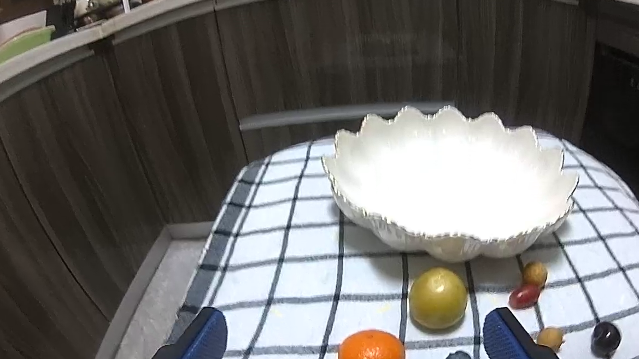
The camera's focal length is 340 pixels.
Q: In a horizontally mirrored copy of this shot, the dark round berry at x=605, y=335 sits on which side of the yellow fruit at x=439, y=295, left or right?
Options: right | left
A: left
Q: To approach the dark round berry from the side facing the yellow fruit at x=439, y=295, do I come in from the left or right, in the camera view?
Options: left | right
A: left
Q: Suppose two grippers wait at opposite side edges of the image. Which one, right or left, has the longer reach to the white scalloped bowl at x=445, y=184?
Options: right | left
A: left
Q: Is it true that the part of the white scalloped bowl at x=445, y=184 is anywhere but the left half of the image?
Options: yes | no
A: yes
